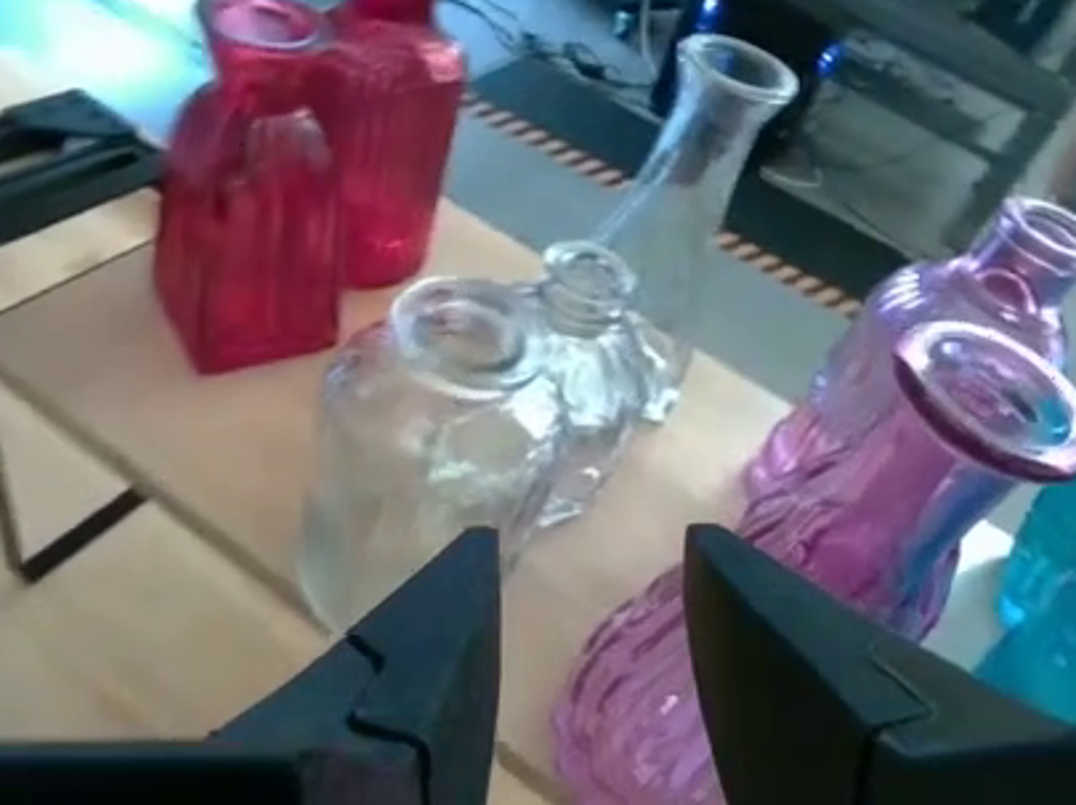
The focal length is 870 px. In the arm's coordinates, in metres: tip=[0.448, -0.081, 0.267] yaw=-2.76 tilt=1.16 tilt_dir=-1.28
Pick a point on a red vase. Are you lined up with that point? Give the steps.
Red vase: pixel (248, 221)
Going straight down, the gripper lands: below the image
Error right in the image ≈ -0.080 m
Error up in the image ≈ 0.159 m
Image right, in the arm's axes = (cos(yaw), sin(yaw)) = (cos(-2.76), sin(-2.76)) = (-0.928, -0.372)
Image up, in the arm's axes = (-sin(yaw), cos(yaw)) = (0.372, -0.928)
Move = error right × image right + error up × image up = -0.080 × (-0.928, -0.372) + 0.159 × (0.372, -0.928) = (0.133, -0.118) m
New position = tip + move = (0.448, -0.081) + (0.133, -0.118) = (0.581, -0.199) m
Length of the move = √(0.133² + (-0.118)²) = 0.178 m
Lined up (within 0.02 m)? 0.178 ≥ 0.02, so no
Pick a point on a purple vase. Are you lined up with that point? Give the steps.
Purple vase: pixel (997, 288)
Going straight down, the gripper lands: below the image
Error right in the image ≈ 0.129 m
Error up in the image ≈ 0.129 m
Image right, in the arm's axes = (cos(yaw), sin(yaw)) = (cos(-2.76), sin(-2.76)) = (-0.928, -0.372)
Image up, in the arm's axes = (-sin(yaw), cos(yaw)) = (0.372, -0.928)
Move = error right × image right + error up × image up = 0.129 × (-0.928, -0.372) + 0.129 × (0.372, -0.928) = (-0.072, -0.168) m
New position = tip + move = (0.448, -0.081) + (-0.072, -0.168) = (0.376, -0.249) m
Length of the move = √((-0.072)² + (-0.168)²) = 0.183 m
Lined up (within 0.02 m)? 0.183 ≥ 0.02, so no
